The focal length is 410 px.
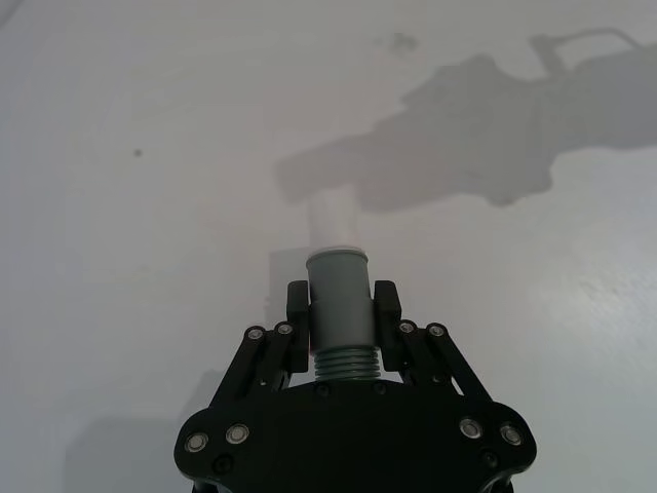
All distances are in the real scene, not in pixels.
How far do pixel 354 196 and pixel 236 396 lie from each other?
0.133 meters

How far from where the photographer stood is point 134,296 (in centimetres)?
22.5

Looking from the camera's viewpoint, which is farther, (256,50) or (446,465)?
(256,50)

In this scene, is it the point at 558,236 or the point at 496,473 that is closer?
the point at 496,473

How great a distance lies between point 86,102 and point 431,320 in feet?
0.854

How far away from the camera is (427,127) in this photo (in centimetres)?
22.7

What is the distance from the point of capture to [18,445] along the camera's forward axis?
0.201 metres

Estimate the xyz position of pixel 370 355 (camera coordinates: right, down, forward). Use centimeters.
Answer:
(1.6, 4.0, 15.1)

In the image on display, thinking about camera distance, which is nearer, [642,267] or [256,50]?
[642,267]

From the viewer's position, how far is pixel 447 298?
0.666 feet

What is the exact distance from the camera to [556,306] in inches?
7.50

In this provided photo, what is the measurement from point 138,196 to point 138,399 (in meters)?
0.116

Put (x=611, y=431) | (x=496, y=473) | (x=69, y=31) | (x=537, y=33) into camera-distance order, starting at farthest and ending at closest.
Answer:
(x=69, y=31) → (x=537, y=33) → (x=611, y=431) → (x=496, y=473)

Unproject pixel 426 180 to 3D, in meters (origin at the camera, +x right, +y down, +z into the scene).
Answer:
(0.054, -0.037, 0.219)

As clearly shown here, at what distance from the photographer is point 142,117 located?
25.9 cm

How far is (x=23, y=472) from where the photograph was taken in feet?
0.645

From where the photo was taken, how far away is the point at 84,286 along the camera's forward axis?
22.9 cm

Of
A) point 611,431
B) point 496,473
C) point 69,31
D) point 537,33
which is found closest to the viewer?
point 496,473

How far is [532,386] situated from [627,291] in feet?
0.204

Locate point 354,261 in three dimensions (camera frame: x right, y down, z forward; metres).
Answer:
(0.011, 0.005, 0.164)

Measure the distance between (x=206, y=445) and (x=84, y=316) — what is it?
0.165 meters

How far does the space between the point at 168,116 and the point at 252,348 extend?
0.597 feet

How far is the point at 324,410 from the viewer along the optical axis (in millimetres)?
104
